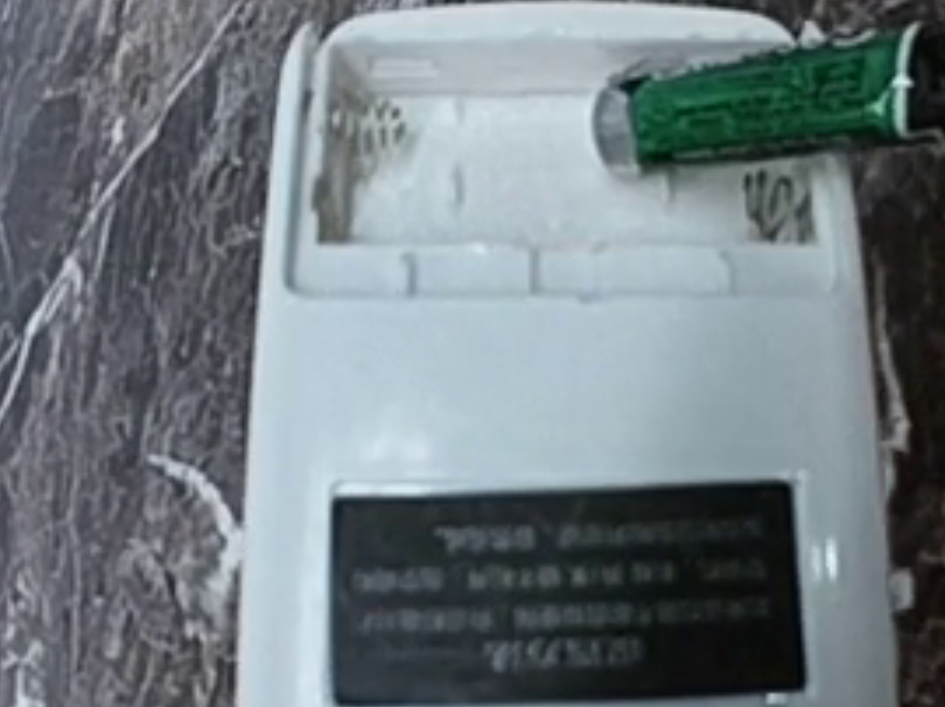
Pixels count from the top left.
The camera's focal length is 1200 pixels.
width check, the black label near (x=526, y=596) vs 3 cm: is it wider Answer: No
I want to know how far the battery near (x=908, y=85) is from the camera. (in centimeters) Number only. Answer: 9
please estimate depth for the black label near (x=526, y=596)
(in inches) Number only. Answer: 4
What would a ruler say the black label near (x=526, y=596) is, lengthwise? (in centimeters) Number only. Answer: 4
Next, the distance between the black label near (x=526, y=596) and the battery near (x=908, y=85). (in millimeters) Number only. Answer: 51
